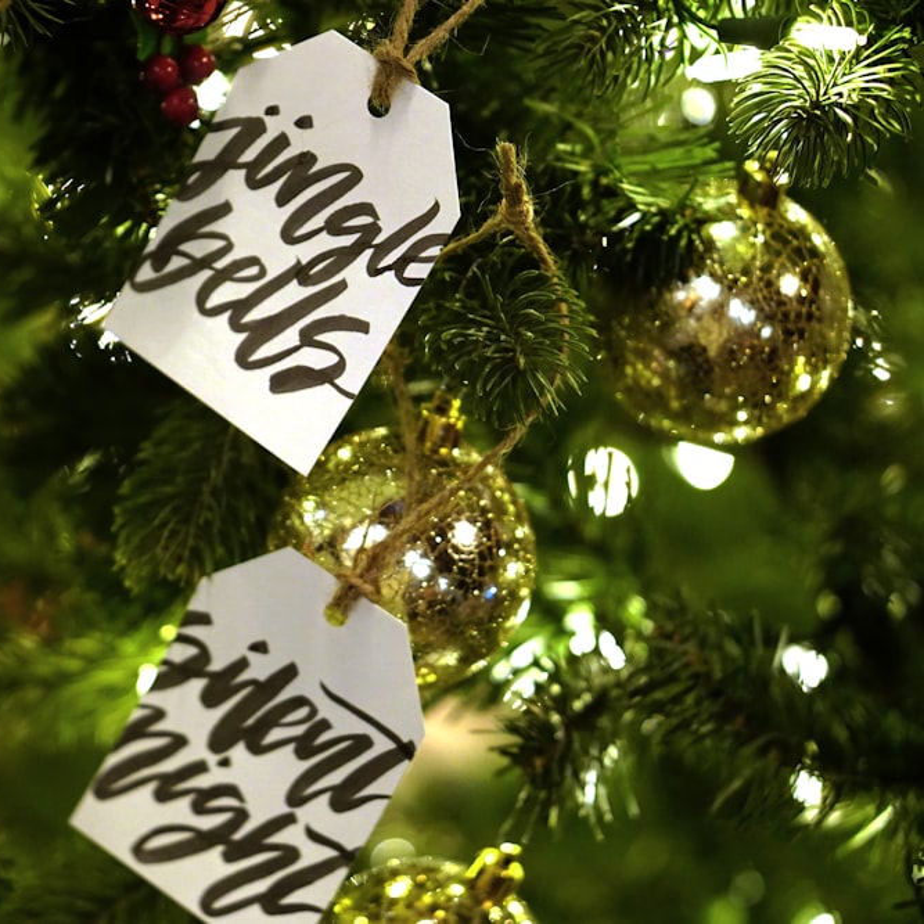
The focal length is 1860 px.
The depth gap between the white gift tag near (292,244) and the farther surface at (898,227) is 0.198 m.
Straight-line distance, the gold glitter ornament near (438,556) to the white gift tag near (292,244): 0.079 m.
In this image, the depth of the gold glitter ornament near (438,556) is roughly 0.399 m.
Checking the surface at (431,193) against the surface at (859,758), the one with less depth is the surface at (431,193).
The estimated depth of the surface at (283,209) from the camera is 0.366 m.
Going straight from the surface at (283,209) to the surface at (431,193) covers 0.029 m.
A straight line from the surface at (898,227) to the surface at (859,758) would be 0.202 m long.
